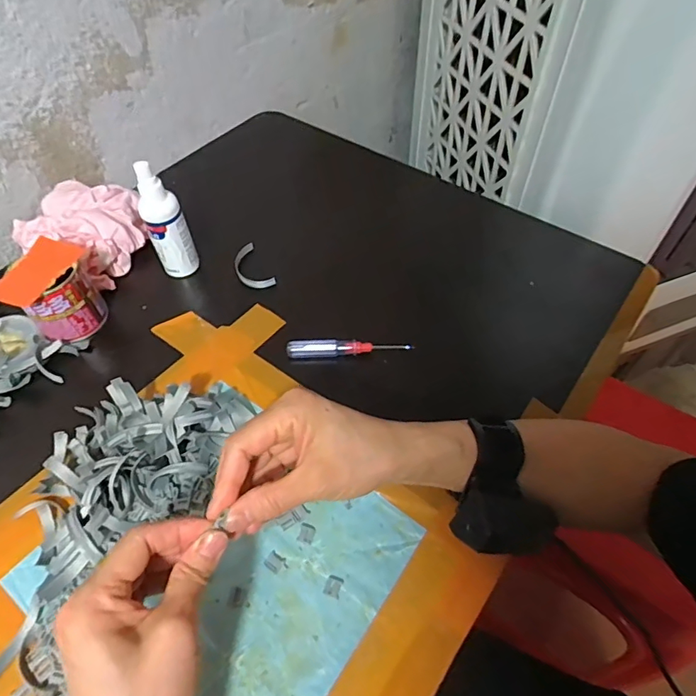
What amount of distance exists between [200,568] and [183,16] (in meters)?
0.62

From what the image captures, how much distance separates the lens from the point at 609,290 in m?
0.53

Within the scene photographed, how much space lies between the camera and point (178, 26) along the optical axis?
586 mm

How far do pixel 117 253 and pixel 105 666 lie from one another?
16.65 inches

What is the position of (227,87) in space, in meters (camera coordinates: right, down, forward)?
(-0.170, -0.367, 0.684)

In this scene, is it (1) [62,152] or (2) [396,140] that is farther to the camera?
(2) [396,140]

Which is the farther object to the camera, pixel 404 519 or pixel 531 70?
pixel 531 70

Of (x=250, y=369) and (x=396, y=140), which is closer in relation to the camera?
(x=250, y=369)

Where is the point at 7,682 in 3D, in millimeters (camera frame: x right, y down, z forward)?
(-223, 219, 318)

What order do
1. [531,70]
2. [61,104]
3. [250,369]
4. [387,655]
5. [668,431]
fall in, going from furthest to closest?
[668,431], [531,70], [61,104], [250,369], [387,655]

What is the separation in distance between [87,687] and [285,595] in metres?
0.15

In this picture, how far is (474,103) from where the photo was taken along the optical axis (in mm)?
771

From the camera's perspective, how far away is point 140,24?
1.807 ft

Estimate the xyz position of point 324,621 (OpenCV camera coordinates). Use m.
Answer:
(-0.016, 0.191, 0.340)

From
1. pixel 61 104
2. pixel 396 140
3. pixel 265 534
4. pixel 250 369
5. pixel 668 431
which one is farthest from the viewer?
pixel 396 140

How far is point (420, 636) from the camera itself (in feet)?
1.10

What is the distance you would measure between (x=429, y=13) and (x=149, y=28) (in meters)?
0.48

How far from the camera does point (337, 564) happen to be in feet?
1.19

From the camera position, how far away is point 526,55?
630mm

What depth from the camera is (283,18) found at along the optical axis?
70.6 centimetres

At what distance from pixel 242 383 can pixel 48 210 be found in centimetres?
31.7

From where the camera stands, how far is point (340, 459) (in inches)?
11.60

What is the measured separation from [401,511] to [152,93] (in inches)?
22.44
